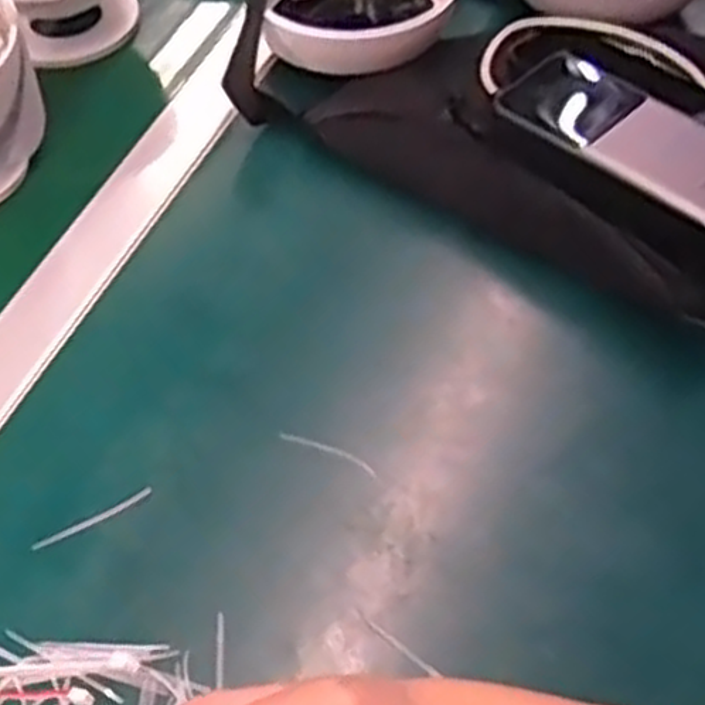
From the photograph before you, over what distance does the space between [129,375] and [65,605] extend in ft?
0.394

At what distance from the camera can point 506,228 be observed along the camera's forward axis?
527 mm

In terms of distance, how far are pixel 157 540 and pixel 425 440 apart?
0.417 ft

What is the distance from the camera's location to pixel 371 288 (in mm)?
510

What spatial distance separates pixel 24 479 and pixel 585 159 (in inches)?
11.65

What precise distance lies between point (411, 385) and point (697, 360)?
128 millimetres

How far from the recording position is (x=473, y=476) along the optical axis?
0.437 meters

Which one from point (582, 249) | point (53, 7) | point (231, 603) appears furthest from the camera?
point (53, 7)

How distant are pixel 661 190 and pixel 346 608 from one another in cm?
23.7

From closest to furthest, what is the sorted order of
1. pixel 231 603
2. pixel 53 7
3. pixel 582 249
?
pixel 231 603 → pixel 582 249 → pixel 53 7

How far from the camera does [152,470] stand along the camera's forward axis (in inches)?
16.97

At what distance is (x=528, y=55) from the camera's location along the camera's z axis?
59.5 centimetres

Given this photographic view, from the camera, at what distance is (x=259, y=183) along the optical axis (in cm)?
56.9

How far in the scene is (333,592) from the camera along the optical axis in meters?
0.396

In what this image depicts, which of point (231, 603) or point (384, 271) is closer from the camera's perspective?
point (231, 603)

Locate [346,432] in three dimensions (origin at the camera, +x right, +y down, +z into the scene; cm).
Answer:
(-0.4, 3.7, 44.9)

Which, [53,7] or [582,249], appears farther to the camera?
[53,7]

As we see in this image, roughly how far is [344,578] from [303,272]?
0.177m

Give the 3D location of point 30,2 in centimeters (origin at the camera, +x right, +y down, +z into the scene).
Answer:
(-19.5, -20.6, 62.1)

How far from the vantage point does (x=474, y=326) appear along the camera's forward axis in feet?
1.629

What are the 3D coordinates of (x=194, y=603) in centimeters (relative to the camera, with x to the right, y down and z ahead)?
(-6.3, 10.1, 38.6)

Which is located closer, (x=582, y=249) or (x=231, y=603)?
(x=231, y=603)

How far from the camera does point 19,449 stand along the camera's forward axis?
43.2cm
